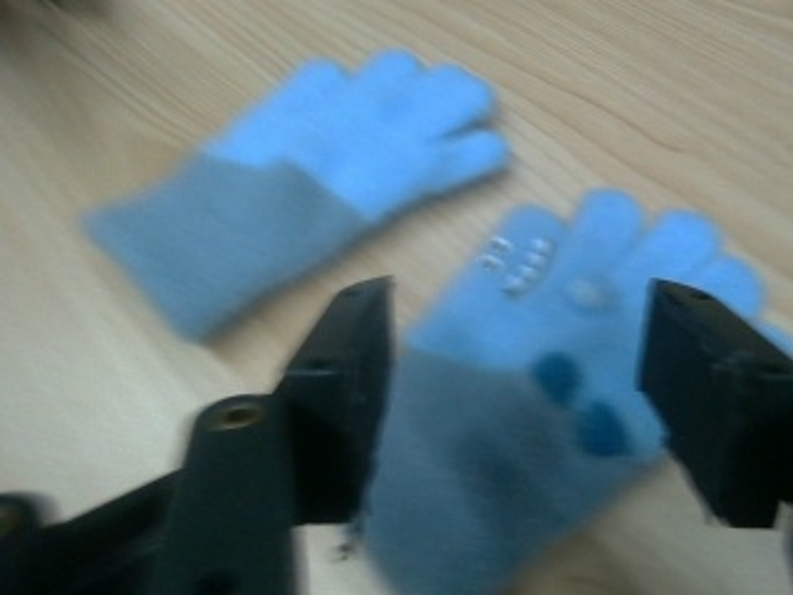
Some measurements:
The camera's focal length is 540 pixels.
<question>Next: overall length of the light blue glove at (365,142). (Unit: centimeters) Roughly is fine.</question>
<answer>13 cm</answer>
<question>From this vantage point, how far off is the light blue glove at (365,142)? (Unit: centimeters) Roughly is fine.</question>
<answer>18 cm</answer>
